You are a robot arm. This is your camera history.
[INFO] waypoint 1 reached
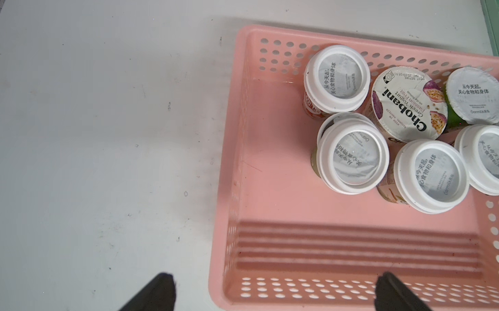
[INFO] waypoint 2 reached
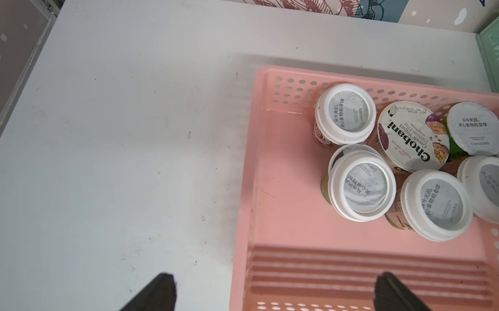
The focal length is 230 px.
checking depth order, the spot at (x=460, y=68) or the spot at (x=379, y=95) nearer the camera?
spot at (x=379, y=95)
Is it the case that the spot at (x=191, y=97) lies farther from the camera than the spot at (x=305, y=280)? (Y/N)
Y
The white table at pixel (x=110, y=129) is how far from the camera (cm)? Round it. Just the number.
34
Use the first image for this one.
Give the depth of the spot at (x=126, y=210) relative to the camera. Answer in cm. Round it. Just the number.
28
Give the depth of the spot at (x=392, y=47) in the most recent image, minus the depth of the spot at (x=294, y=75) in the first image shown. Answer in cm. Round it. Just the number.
8
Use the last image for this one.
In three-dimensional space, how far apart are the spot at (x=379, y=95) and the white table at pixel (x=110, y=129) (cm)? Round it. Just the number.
37
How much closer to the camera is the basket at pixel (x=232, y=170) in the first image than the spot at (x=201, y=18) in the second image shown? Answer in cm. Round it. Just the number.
20
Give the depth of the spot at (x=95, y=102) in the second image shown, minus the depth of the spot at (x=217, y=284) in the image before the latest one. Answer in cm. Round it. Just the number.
17
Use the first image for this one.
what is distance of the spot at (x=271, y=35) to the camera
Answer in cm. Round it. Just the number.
25
